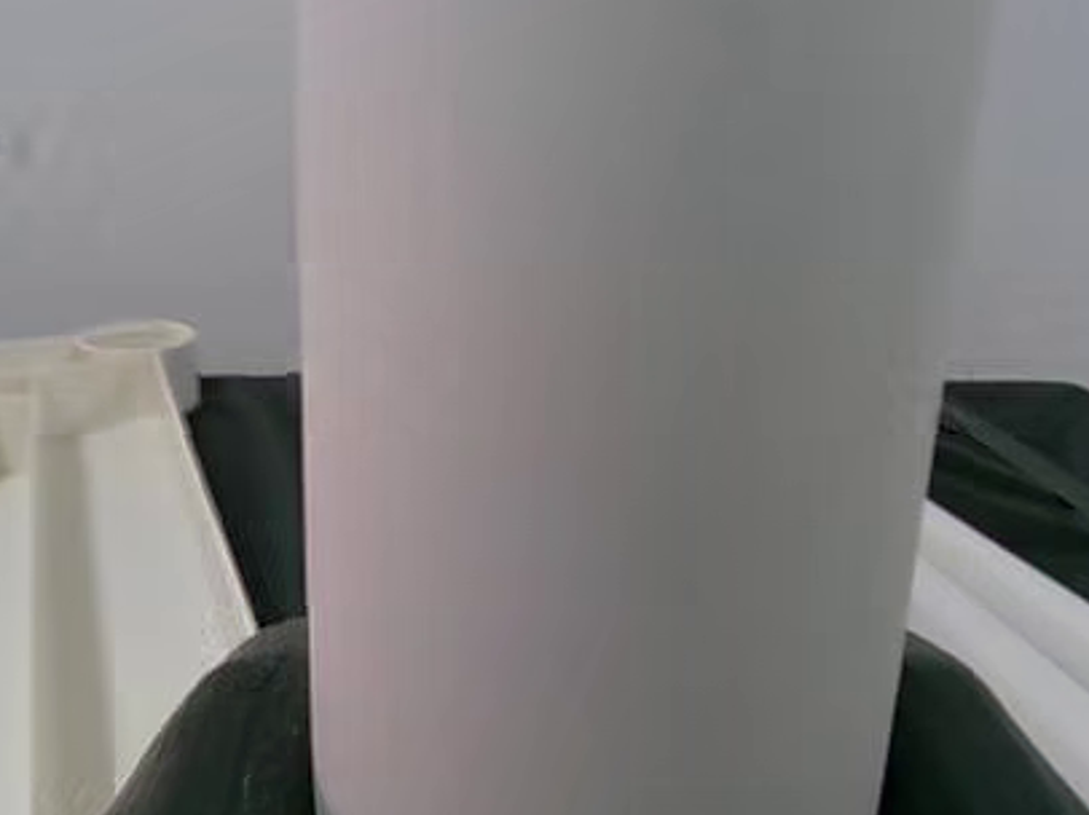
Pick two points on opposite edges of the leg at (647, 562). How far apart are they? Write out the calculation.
Physical size: about 3.4 cm
Endpoints: (309, 562), (913, 562)
Apparent size = 913 - 309 = 604 px
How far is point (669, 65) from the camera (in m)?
0.050
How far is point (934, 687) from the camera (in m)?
0.070
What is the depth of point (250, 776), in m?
0.065
